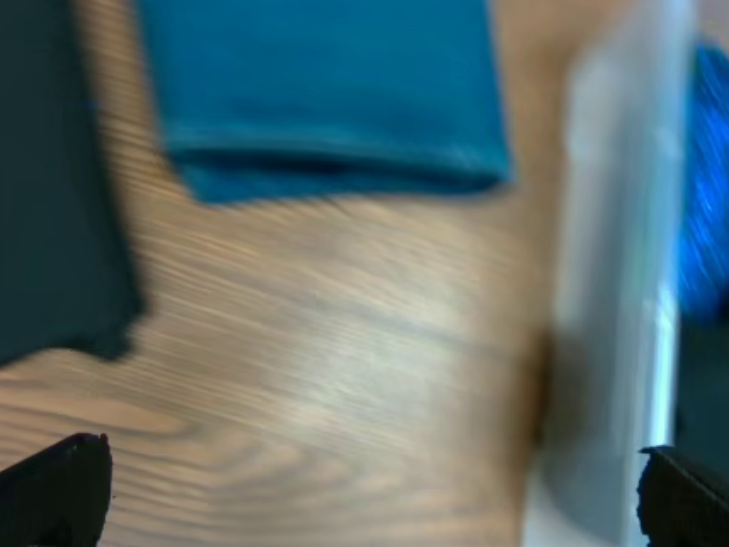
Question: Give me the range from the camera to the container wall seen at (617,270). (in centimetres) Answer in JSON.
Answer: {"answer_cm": 27.7}

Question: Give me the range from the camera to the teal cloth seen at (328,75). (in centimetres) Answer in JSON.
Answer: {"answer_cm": 30.7}

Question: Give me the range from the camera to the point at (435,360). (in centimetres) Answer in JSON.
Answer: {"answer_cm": 34.3}

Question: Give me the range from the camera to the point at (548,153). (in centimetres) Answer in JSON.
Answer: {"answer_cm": 38.8}

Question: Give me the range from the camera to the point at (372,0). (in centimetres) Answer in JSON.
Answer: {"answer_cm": 32.3}

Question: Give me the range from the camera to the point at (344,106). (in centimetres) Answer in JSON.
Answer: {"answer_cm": 30.6}

